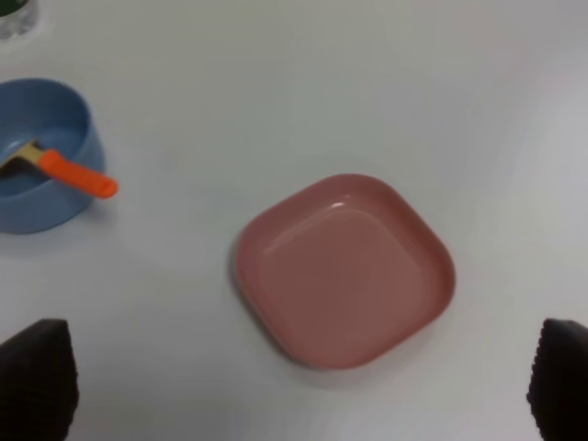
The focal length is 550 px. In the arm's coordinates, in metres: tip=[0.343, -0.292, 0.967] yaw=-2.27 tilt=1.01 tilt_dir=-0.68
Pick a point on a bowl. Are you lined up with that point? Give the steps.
Bowl: at (38, 208)
Spot straight below the gripper: below the picture
Error right in the picture ~ -0.188 m
Error up in the picture ~ 0.194 m
Picture right, in the arm's axes = (cos(yaw), sin(yaw)) = (cos(-2.27), sin(-2.27)) = (-0.644, -0.765)
Picture up, in the arm's axes = (-sin(yaw), cos(yaw)) = (0.765, -0.644)
Move = error right * picture right + error up * picture up = -0.188 * (-0.644, -0.765) + 0.194 * (0.765, -0.644) = (0.269, 0.019) m
Target = tip + move = (0.343, -0.292) + (0.269, 0.019) = (0.612, -0.273) m
Length of the move = sqrt(0.269**2 + 0.019**2) = 0.270 m
Lined up (within 0.02 m)? 0.270 >= 0.02, so no
